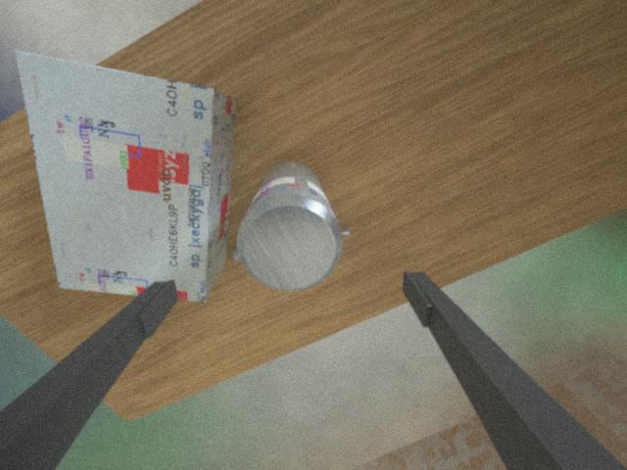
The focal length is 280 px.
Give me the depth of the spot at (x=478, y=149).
About 26 centimeters.
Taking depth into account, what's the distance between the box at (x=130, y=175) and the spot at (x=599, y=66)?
38 centimeters
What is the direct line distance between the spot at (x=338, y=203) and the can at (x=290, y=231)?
I get 14 centimeters.
